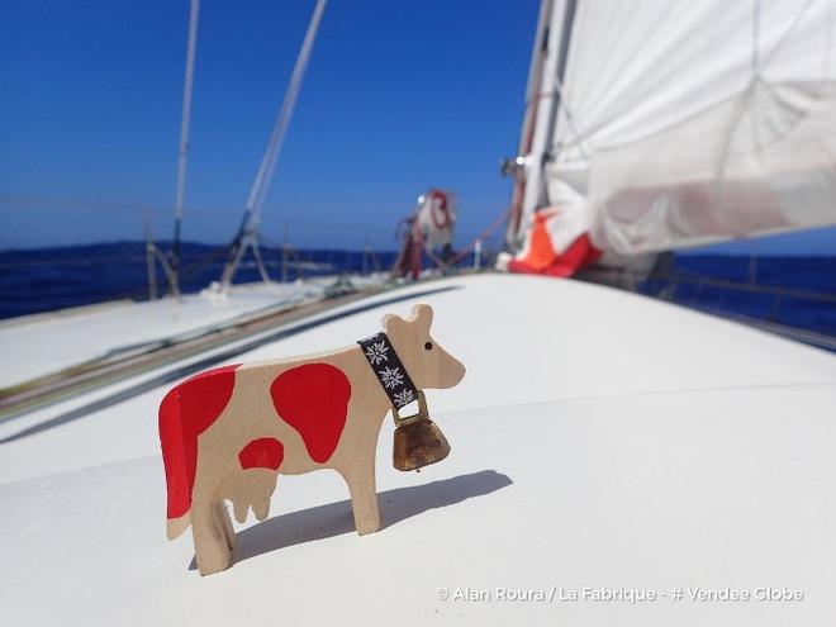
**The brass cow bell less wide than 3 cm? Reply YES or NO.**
YES

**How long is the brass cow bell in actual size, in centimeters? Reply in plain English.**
Somewhere around 3.0 cm.

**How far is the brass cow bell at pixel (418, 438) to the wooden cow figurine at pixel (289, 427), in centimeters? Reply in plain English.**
Just about 5.0 cm.

